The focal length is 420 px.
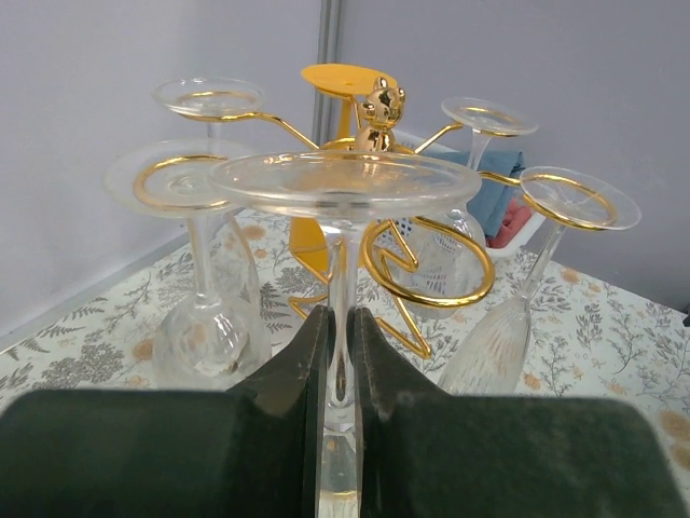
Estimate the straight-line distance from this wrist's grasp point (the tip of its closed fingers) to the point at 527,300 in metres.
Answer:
0.160

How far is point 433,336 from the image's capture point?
0.540 meters

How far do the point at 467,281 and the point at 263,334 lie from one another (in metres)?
0.182

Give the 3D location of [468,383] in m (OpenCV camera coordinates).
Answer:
(0.083, 0.082, 0.288)

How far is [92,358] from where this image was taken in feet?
1.498

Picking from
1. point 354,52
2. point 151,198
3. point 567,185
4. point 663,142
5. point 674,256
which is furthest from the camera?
point 354,52

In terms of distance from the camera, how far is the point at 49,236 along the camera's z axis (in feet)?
1.581

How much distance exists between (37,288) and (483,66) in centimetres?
71.2

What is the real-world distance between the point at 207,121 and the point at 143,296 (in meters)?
0.359

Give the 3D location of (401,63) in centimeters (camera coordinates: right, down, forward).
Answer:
(9.6, -35.8, 74.2)

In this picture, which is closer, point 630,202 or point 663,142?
point 630,202

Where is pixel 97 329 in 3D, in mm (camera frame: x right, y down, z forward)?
(-294, 76, 489)

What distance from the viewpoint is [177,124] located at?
0.572 m

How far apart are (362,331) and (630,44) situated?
0.671 m

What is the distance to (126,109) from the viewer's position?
49.8 centimetres

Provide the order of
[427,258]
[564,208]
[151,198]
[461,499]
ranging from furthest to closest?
[427,258]
[564,208]
[151,198]
[461,499]

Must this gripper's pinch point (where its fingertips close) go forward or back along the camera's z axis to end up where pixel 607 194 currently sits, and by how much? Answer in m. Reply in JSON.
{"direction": "forward", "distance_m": 0.068}

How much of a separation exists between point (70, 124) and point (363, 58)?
0.518 metres

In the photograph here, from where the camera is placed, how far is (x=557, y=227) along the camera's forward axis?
8.78 inches

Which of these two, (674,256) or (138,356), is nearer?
(138,356)

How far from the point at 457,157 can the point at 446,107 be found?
434 millimetres

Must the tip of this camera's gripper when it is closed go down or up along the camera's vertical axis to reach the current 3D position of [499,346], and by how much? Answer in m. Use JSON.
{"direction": "down", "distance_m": 0.035}

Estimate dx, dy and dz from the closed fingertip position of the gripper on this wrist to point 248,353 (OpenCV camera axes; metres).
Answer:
(-0.056, 0.035, 0.103)

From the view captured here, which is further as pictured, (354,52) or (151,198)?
(354,52)

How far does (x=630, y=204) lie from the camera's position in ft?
0.689

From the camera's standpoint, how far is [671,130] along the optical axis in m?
0.587

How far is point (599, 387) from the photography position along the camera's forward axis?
0.503 metres
